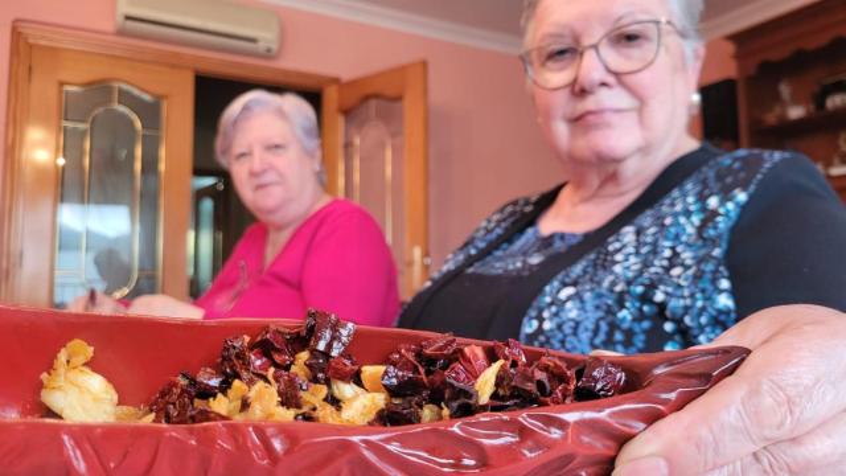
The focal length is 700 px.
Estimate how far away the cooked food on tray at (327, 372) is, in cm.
37.0
